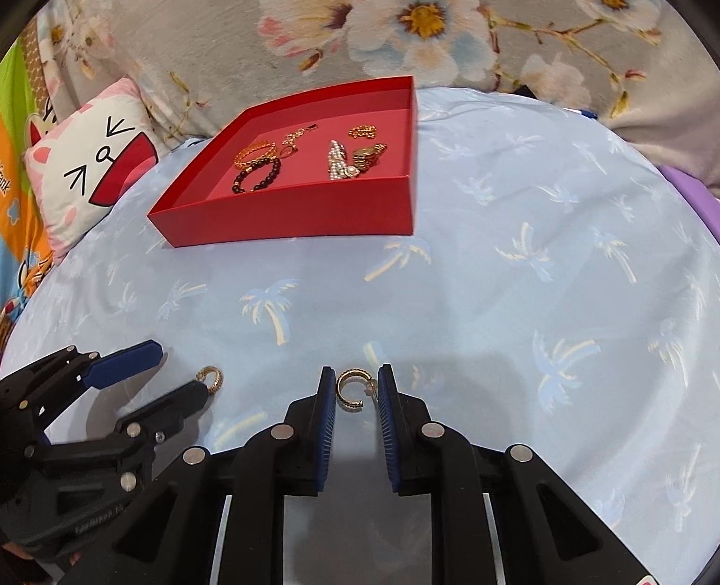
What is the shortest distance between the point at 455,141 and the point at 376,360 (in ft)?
0.86

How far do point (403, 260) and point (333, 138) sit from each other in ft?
0.69

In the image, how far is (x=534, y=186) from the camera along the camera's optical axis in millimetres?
216

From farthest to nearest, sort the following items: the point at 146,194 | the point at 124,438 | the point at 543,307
the point at 146,194 → the point at 543,307 → the point at 124,438

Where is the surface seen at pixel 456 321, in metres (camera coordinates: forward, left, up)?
(0.148, -0.052, -0.015)

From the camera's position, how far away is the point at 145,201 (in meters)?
0.39

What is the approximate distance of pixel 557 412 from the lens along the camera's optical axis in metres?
0.10

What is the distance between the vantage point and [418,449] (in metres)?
0.07

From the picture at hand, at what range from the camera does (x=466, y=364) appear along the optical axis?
13.2 cm

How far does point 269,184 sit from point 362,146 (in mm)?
105

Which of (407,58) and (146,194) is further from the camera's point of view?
(146,194)

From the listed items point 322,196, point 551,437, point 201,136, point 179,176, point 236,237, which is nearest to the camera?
point 551,437

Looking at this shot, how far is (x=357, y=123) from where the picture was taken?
1.049 ft

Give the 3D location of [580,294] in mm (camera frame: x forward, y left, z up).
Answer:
(143, -137, 0)

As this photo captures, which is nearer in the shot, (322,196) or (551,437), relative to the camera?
(551,437)

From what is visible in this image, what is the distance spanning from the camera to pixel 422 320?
153 mm

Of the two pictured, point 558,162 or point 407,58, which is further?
point 407,58

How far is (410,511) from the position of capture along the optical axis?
3.59 inches

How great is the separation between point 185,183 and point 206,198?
3.7cm

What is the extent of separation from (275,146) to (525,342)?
35.3cm

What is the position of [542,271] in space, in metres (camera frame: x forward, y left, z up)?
(0.158, -0.116, 0.014)

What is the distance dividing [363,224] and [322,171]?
0.358 ft

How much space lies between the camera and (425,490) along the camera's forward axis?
0.06 m
